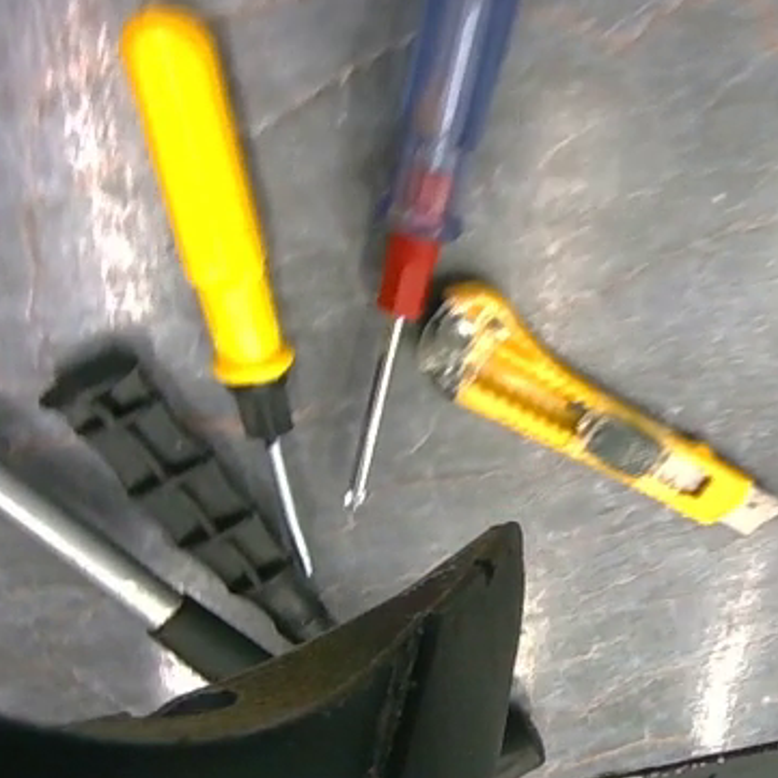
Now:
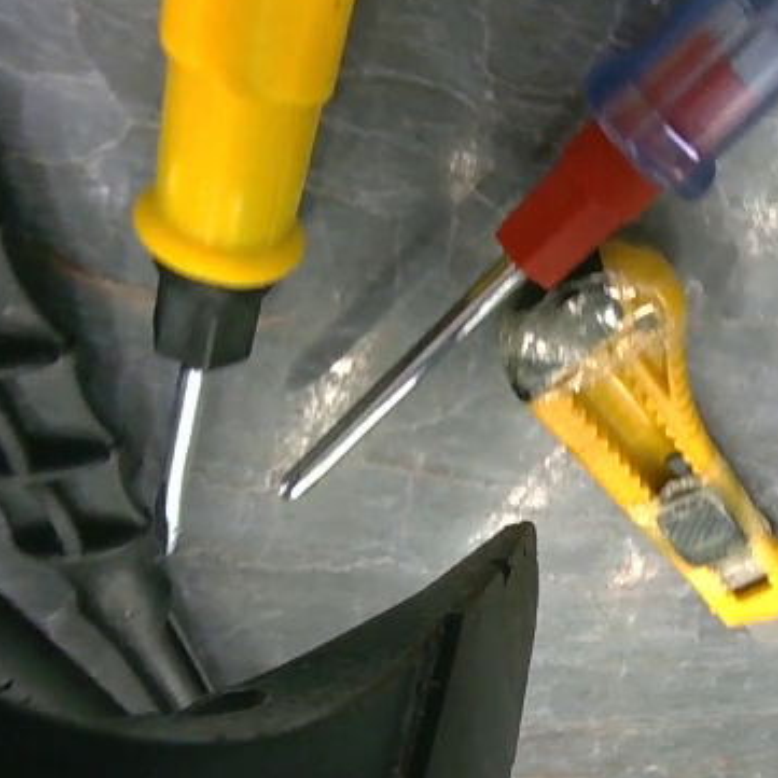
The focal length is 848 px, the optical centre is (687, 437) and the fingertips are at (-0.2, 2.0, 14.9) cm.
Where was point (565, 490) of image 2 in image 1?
[528, 460]
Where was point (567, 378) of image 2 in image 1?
[464, 373]
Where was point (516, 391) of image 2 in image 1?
[445, 395]
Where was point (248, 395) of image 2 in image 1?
[315, 465]
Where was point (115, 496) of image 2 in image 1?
[267, 544]
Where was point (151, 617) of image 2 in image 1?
[317, 625]
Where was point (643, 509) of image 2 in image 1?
[572, 446]
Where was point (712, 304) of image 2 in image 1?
[536, 300]
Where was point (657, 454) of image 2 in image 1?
[558, 405]
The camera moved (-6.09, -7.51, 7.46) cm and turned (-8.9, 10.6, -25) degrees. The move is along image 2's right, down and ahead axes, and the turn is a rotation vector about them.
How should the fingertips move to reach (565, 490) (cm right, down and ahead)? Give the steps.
In image 1: (528, 460)
Lens distortion: small
Corrected for the turn = (528, 460) rotated by (8.9, -10.6, 25) degrees = (394, 219)
Shift in y = 219 - 490 = -271 px
Pixels from centre = 219 - 437 = -218 px
Depth = (focal length * move down - pixels from centre * move ahead) / shift = (848 * (-7.51) - (-218) * 7.46) / (-271) = (-6368.48 - (-1626.28)) / (-271) = -4742.2 / (-271) = 17.5 cm
Right of the camera = (x - centre x) * depth / focal length = (565 - 687) * 17.5 / 848 = -2.5 cm
Down from the camera = (y - centre y) * depth / focal length = (490 - 437) * 17.5 / 848 = 1.1 cm
Offset = (right, down, depth) - fingertips = (-2.5, 1.1, 17.5) - (-0.2, 2.0, 14.9) = (-2.3, -0.9, 2.6) cm
If I closed now, would that point be between the fingertips? no
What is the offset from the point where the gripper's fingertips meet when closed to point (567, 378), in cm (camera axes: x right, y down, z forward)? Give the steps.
In image 1: (464, 373)
Lens distortion: small
Corrected for the turn = (464, 373) rotated by (8.9, -10.6, 25) degrees = (364, 98)
Shift in y = 98 - 378 = -280 px
Pixels from centre = 98 - 437 = -339 px
Depth = (focal length * move down - pixels from centre * move ahead) / shift = (848 * (-7.51) - (-339) * 7.46) / (-280) = (-6368.48 - (-2528.94)) / (-280) = -3839.54 / (-280) = 13.7 cm
Right of the camera = (x - centre x) * depth / focal length = (567 - 687) * 13.7 / 848 = -1.9 cm
Down from the camera = (y - centre y) * depth / focal length = (378 - 437) * 13.7 / 848 = -1.0 cm
Offset = (right, down, depth) - fingertips = (-1.9, -1.0, 13.7) - (-0.2, 2.0, 14.9) = (-1.7, -3.0, -1.2) cm
If I closed now, would that point be between the fingertips? no
